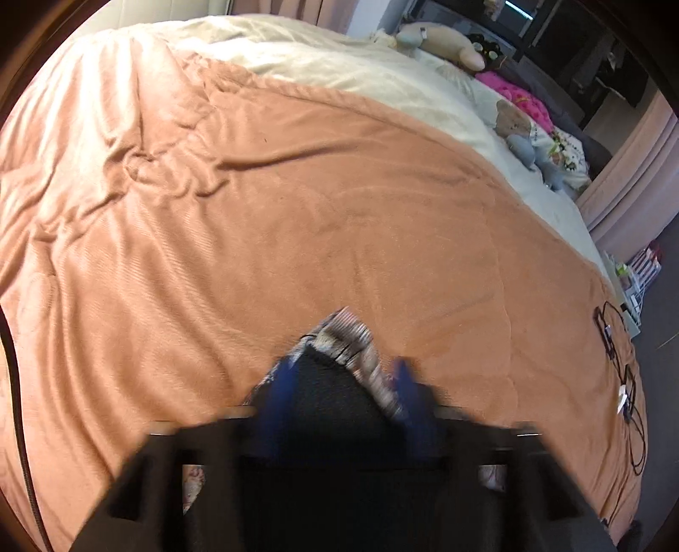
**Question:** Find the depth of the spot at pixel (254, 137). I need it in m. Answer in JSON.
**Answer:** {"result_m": 0.238}

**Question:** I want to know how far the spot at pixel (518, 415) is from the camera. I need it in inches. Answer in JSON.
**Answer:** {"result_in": 6.4}

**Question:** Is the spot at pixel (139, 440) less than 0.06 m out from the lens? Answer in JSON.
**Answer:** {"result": false}

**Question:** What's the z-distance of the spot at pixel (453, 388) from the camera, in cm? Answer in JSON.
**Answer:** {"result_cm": 16.1}

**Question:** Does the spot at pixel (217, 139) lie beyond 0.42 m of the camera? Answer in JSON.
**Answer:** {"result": false}

